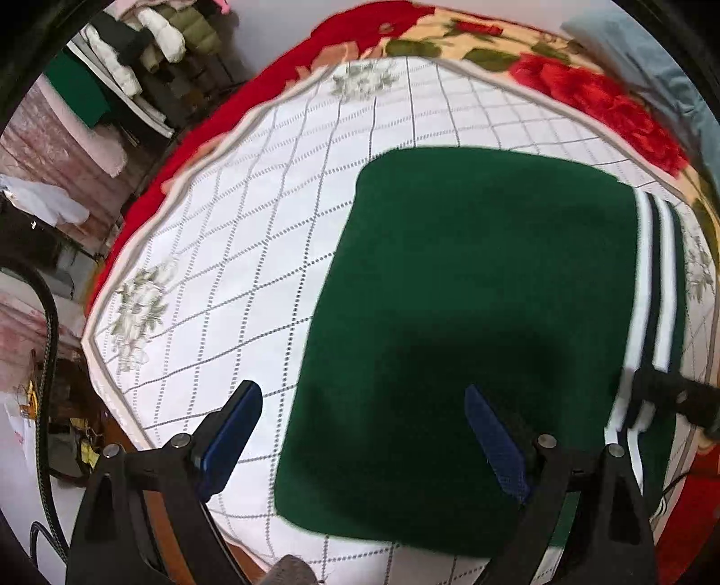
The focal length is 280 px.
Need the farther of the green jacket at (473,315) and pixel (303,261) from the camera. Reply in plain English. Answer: Of the green jacket at (473,315) and pixel (303,261), the one farther from the camera is pixel (303,261).
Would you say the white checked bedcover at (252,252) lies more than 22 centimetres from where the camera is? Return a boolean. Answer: true
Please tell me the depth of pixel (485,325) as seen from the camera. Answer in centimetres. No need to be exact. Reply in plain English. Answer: Pixel (485,325) appears at a camera distance of 16 centimetres.
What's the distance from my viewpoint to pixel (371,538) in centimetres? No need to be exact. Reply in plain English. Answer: From where the picture was taken, pixel (371,538) is about 12 centimetres away.
